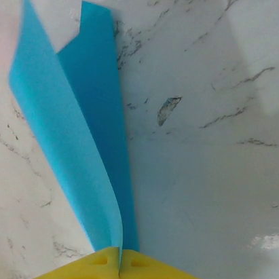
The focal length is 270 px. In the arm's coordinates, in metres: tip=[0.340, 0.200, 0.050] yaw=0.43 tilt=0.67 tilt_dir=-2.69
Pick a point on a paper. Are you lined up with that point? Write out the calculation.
Paper: pixel (77, 130)
Going straight down, the gripper lands at: (173, 211)
Error right in the picture ≈ -0.046 m
Error up in the picture ≈ 0.031 m
Picture right, in the arm's axes = (cos(yaw), sin(yaw)) = (cos(0.43), sin(0.43)) = (0.909, 0.417)
Picture up, in the arm's axes = (-sin(yaw), cos(yaw)) = (-0.417, 0.909)
Move = error right × picture right + error up × picture up = -0.046 × (0.909, 0.417) + 0.031 × (-0.417, 0.909) = (-0.055, 0.009) m
New position = tip + move = (0.340, 0.200) + (-0.055, 0.009) = (0.285, 0.209) m
Length of the move = √((-0.055)² + 0.009²) = 0.056 m
Lined up (within 0.02 m)? 0.056 ≥ 0.02, so no
